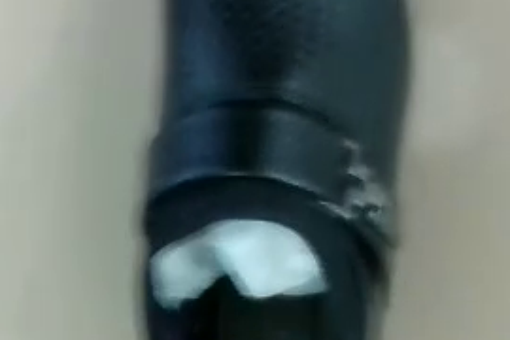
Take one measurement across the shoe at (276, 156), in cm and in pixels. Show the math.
True size ≈ 7.8 cm
Edges: (149, 149), (398, 163)
Apparent size = sqrt((398 - 149)^2 + (163 - 149)^2) = 249 px
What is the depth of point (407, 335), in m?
0.269
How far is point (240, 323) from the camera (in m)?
0.196
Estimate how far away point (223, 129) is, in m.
0.189
